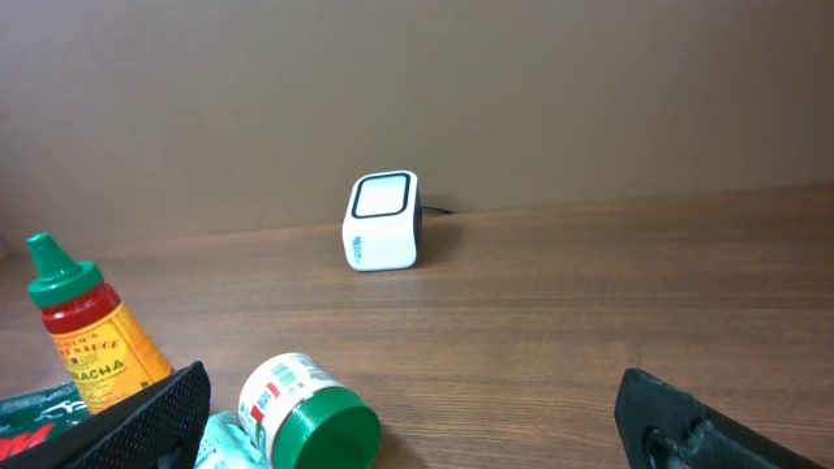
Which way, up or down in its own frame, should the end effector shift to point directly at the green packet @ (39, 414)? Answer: down
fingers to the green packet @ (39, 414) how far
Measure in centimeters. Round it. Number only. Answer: 43
